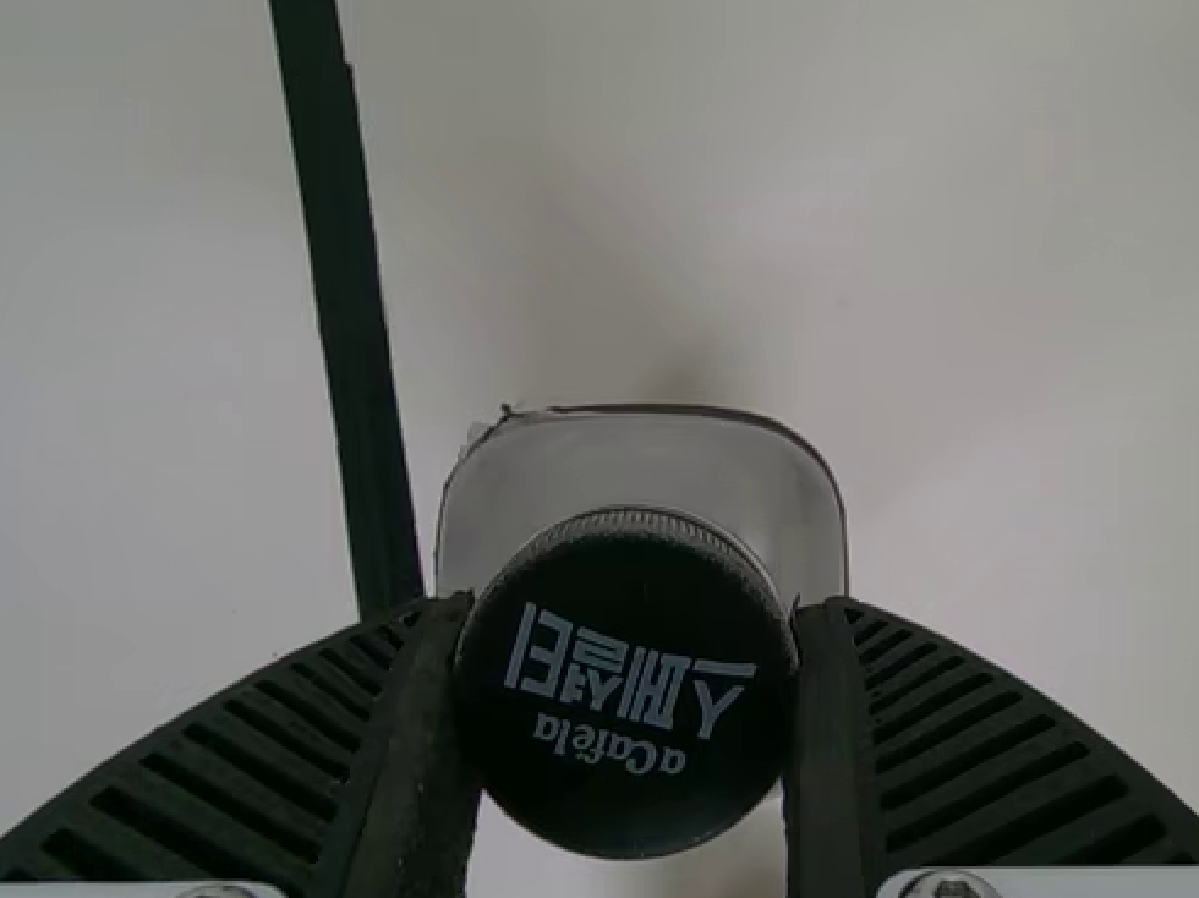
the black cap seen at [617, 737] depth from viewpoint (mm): 106
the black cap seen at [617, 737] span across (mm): 37
